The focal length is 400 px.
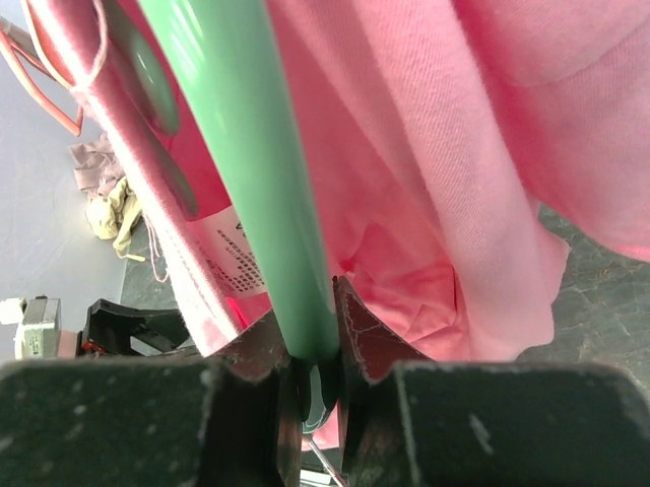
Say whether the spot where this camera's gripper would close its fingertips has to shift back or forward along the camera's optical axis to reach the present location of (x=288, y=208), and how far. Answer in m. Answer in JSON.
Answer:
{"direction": "back", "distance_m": 0.083}

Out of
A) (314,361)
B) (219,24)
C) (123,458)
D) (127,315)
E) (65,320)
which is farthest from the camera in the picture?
(65,320)

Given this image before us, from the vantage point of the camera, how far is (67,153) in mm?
903

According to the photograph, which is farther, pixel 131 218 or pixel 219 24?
pixel 131 218

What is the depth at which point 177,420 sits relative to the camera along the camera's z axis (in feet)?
0.10

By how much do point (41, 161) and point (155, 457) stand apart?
1042 millimetres

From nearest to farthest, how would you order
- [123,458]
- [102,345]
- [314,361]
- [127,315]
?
1. [123,458]
2. [314,361]
3. [102,345]
4. [127,315]

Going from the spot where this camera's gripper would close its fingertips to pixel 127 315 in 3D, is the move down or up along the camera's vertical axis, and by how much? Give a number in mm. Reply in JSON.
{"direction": "down", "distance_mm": 57}

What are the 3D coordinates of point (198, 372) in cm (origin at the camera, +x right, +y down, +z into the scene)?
(-1.1, 1.1, 3.4)

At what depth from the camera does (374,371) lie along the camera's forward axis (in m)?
0.07

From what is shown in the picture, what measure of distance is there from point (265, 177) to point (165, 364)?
1.39 inches

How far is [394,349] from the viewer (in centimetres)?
8.3

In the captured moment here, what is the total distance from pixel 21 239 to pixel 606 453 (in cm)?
100.6

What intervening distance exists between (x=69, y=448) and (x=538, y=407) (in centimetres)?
3.7

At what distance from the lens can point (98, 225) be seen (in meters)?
0.89

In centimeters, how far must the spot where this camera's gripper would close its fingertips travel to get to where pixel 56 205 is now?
93.6

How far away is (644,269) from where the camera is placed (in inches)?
15.49

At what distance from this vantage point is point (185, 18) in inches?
1.98

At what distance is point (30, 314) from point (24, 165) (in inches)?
26.35

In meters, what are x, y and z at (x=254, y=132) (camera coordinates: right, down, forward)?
(-0.010, -0.017, 0.058)

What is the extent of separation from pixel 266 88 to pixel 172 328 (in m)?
0.43

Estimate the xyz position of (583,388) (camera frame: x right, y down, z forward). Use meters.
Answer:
(0.022, 0.012, 0.033)

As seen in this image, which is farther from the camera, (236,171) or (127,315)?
(127,315)

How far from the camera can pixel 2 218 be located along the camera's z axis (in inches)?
30.71

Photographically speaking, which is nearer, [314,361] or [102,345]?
[314,361]

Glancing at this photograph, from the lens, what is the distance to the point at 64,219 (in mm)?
877

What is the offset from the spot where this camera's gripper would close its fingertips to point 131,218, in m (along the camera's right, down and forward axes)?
(-0.434, -0.076, 0.739)
